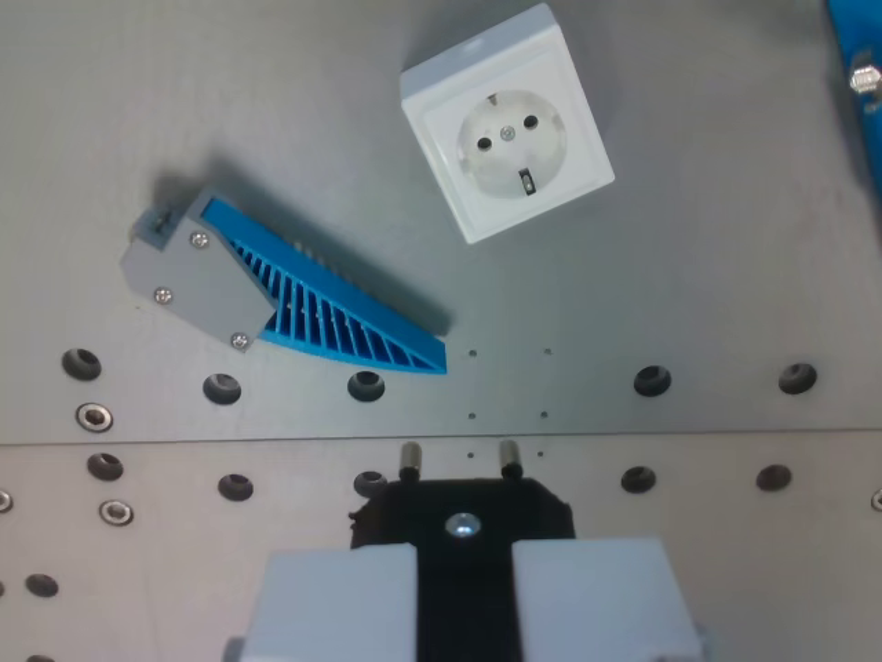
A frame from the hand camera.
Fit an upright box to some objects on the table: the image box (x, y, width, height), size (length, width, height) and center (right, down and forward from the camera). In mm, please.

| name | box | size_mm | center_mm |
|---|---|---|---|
| white power socket | [401, 4, 214, 239] | [62, 59, 51] | [24, -81, 325] |
| blue plastic part | [201, 199, 246, 175] | [118, 35, 34] | [-54, -13, 369] |

